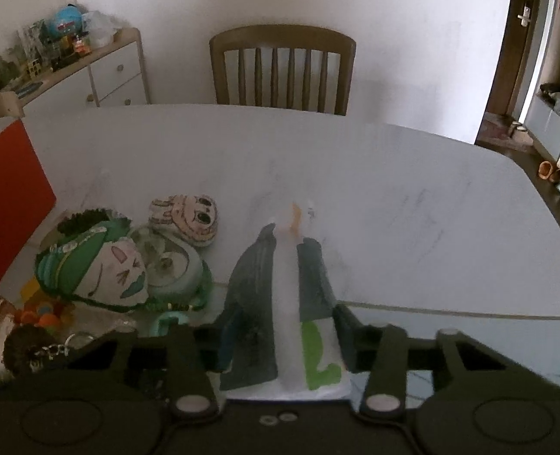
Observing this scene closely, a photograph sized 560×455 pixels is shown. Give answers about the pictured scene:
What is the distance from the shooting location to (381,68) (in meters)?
0.946

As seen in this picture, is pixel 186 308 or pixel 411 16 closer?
pixel 186 308

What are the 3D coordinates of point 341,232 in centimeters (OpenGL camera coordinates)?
(5.0, -0.4, -26.0)

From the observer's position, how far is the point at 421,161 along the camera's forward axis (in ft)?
1.113

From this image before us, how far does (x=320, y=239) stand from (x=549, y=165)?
238.5cm

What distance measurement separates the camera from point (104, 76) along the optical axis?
0.833 m

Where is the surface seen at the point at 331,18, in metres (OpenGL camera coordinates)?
(0.160, 0.665, -0.860)

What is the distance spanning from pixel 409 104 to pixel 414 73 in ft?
0.394

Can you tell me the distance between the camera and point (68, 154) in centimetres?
37.4

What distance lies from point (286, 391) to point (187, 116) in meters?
0.404

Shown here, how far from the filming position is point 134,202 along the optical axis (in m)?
0.292

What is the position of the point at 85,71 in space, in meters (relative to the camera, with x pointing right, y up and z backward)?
(-0.575, 0.463, -0.740)

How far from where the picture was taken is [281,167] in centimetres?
32.7

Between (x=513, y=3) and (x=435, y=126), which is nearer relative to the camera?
(x=435, y=126)

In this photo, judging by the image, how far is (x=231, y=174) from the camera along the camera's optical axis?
1.046ft

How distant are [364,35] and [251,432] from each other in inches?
42.96

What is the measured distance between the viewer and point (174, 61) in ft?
3.375

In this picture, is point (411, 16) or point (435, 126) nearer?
point (411, 16)

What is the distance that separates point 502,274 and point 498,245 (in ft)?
0.116

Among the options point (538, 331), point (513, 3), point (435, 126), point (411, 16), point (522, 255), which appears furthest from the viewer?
point (513, 3)

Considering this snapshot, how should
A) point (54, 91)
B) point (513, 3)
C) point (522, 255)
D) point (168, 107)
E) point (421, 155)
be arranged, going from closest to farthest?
point (522, 255) → point (421, 155) → point (168, 107) → point (54, 91) → point (513, 3)

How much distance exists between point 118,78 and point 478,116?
128.3 cm

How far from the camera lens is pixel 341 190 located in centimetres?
29.9
